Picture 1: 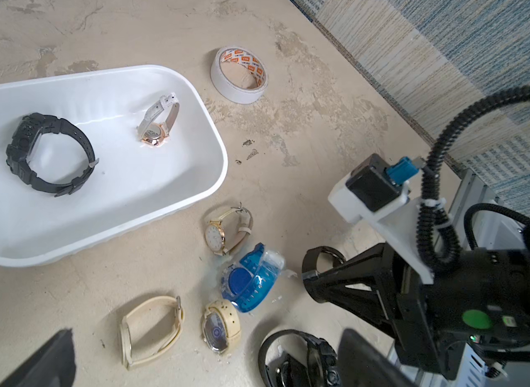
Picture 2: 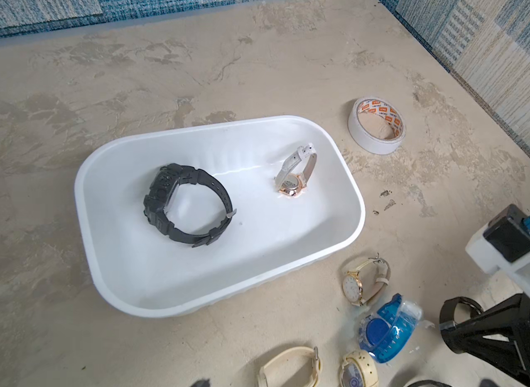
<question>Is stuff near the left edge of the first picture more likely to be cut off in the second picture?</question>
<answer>No.</answer>
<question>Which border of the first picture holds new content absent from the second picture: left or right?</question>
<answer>Right.</answer>
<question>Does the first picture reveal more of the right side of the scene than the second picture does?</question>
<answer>Yes.</answer>
